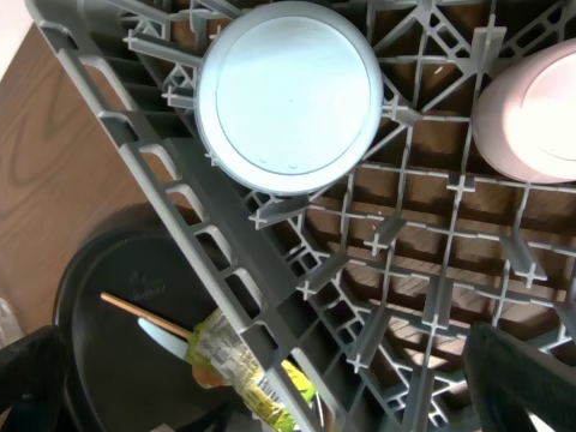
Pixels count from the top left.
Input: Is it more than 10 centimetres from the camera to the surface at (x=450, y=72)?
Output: Yes
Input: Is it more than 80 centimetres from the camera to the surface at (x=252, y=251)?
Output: No
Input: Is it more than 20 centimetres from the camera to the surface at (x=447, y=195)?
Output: Yes
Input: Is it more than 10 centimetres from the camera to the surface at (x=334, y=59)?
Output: Yes
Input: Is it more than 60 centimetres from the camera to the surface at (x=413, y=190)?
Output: No
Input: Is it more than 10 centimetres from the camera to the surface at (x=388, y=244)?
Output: Yes
